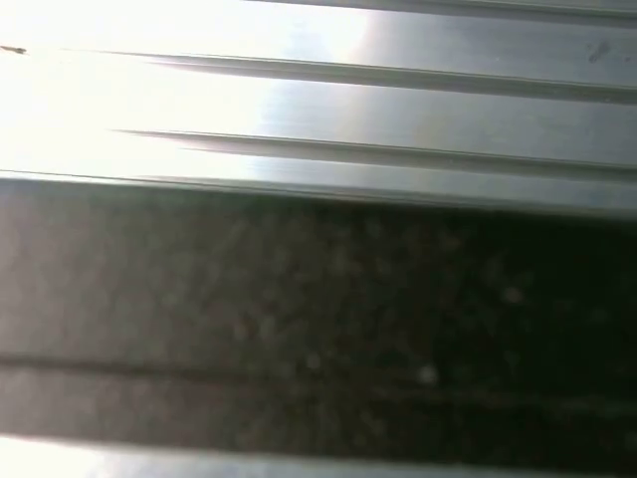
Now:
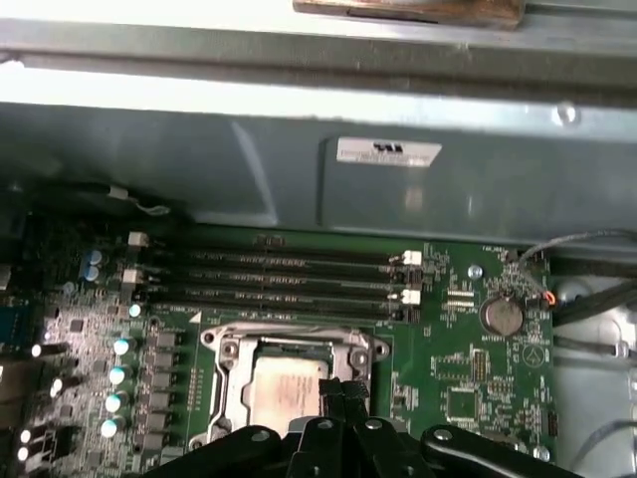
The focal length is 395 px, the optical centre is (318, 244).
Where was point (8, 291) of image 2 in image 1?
out of view
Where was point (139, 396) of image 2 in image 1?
out of view
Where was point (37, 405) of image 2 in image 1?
out of view
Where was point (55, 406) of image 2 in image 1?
out of view
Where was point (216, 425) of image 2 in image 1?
out of view
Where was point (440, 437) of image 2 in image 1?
out of view
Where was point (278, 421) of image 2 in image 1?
out of view
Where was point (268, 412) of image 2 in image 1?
out of view
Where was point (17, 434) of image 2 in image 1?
out of view
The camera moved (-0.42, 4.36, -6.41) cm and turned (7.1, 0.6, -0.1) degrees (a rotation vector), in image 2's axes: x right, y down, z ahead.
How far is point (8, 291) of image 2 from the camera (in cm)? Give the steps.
In image 1: out of view, so can't triangulate
Estimated depth ≈ 21.5 cm
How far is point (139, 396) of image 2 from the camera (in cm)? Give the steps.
In image 1: out of view, so can't triangulate
Estimated depth ≈ 21.1 cm
